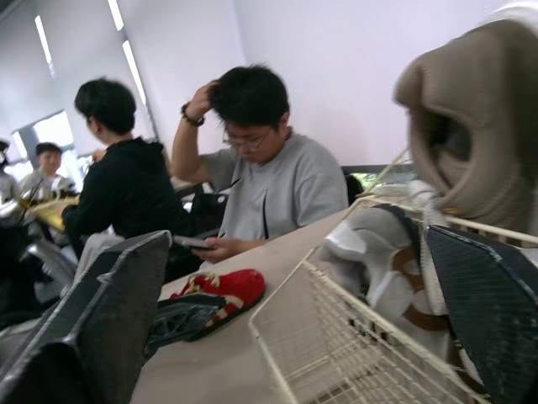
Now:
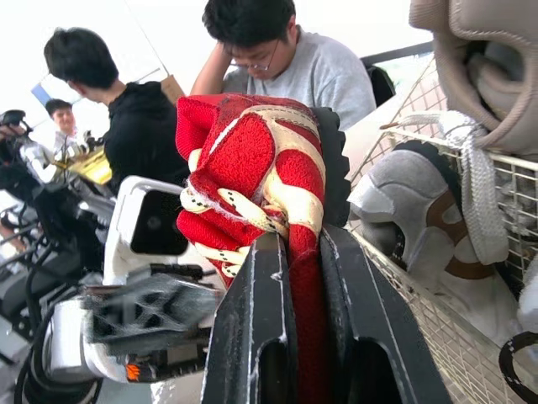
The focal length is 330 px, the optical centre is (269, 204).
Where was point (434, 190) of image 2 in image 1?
[399, 242]
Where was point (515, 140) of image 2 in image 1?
[465, 202]
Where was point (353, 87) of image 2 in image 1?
[330, 185]
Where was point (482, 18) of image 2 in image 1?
[444, 105]
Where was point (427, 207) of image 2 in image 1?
[393, 254]
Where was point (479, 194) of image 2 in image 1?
hidden
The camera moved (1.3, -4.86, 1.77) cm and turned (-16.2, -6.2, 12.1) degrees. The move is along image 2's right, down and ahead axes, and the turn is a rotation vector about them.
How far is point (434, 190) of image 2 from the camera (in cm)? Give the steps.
Same point in image 1: (399, 242)
Lens distortion: small
Corrected for the turn = (399, 242) rotated by (16.2, 6.2, -12.1) degrees = (441, 114)
Parallax in y = 114 - 190 = -76 px
Pixels from centre = 114 - 204 = -90 px
Depth = (focal length · move down - pixels from centre · move ahead) / parallax = (330 · (-4.86) - (-90) · 1.77) / (-76) = (-1603.8 - (-159.3)) / (-76) = -1444.5 / (-76) = 19.0 cm
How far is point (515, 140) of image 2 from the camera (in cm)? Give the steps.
Same point in image 1: (465, 202)
Lens distortion: small
Corrected for the turn = (465, 202) rotated by (16.2, 6.2, -12.1) degrees = (516, 50)
Parallax in y = 50 - 140 = -90 px
Pixels from centre = 50 - 204 = -154 px
Depth = (focal length · move down - pixels from centre · move ahead) / parallax = (330 · (-4.86) - (-154) · 1.77) / (-90) = (-1603.8 - (-272.58)) / (-90) = -1331.22 / (-90) = 14.8 cm
